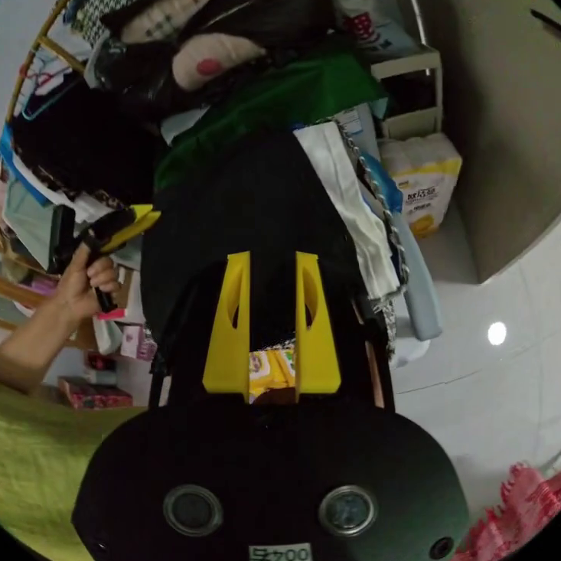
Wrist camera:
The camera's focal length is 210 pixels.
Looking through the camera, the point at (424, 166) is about 715 mm away.
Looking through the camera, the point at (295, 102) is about 459 mm away.
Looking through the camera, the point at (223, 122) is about 516 mm away.
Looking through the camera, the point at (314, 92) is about 433 mm away.
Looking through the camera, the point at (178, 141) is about 589 mm away.
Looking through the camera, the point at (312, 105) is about 457 mm away.
